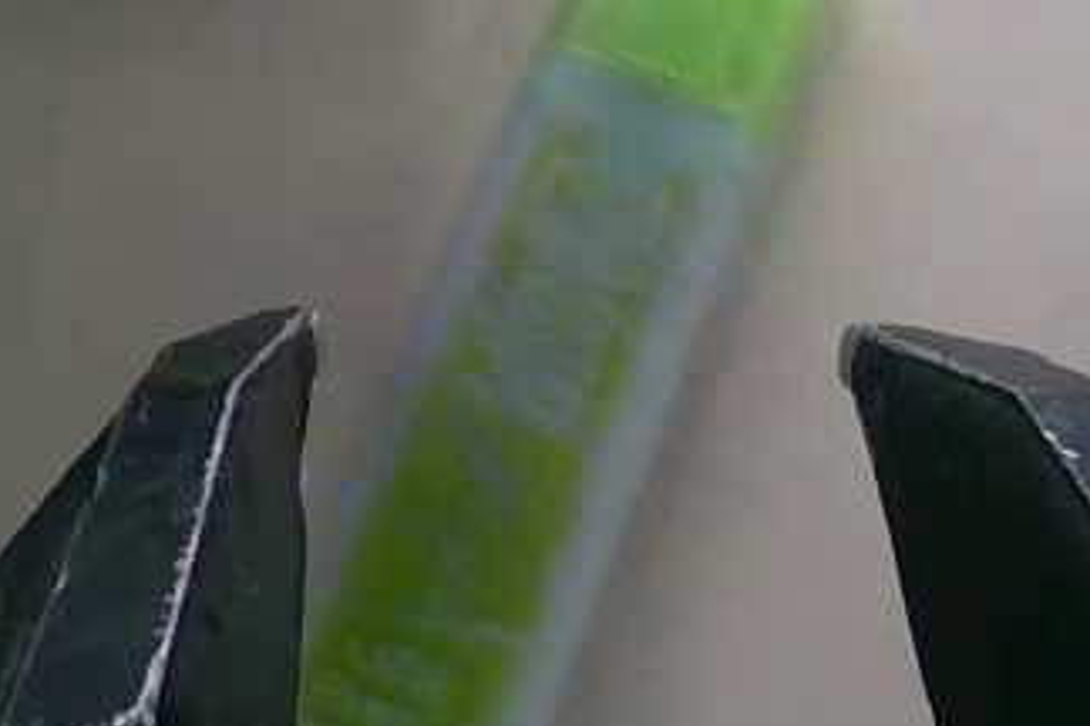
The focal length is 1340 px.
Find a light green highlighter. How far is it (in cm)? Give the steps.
Pixel: (563, 314)
Edges: (418, 326), (663, 422)
Span in pixels = sqrt((663 - 418)^2 + (422 - 326)^2) = 263 px
Actual span ≈ 2.6 cm
Depth = focal length * actual span / span in pixels = 1340 * 2.6 / 263 = 13.2 cm
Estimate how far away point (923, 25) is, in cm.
15.2
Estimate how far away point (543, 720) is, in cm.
11.8
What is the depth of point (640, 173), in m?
0.140
